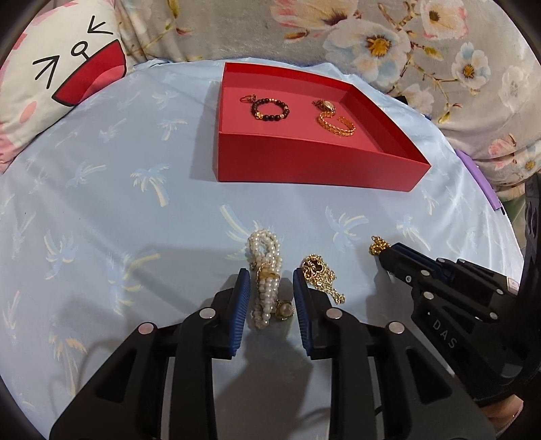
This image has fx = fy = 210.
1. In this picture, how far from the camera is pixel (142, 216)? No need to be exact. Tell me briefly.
Roughly 5 in from the viewpoint.
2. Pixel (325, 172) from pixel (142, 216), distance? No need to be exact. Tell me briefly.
Straight line: 6 in.
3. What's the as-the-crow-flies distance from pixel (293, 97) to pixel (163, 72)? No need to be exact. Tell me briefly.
10 in or so.
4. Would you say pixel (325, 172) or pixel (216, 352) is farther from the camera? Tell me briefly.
That would be pixel (325, 172).
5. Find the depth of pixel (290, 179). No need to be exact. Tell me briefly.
About 7 in from the camera.
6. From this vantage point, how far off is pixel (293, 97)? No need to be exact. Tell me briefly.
I'd say 12 in.
